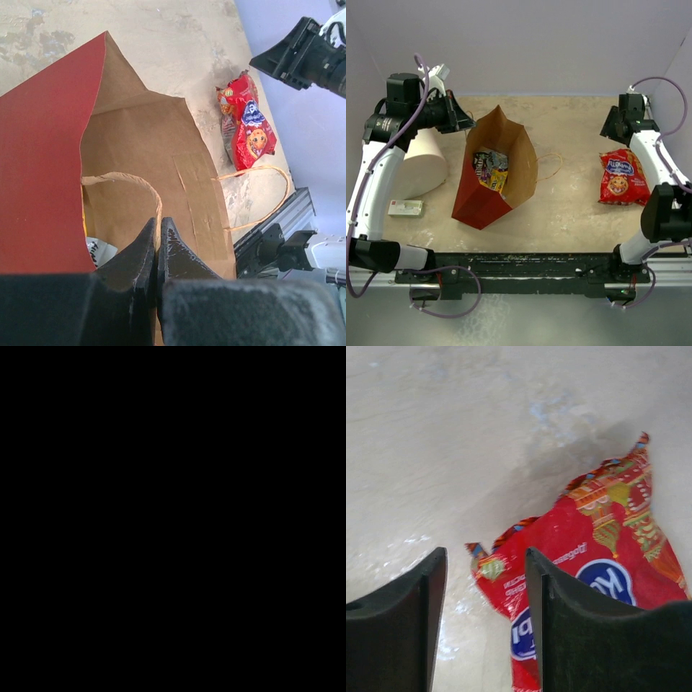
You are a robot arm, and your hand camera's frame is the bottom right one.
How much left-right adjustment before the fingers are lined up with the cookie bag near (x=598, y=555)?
right 8.4 cm

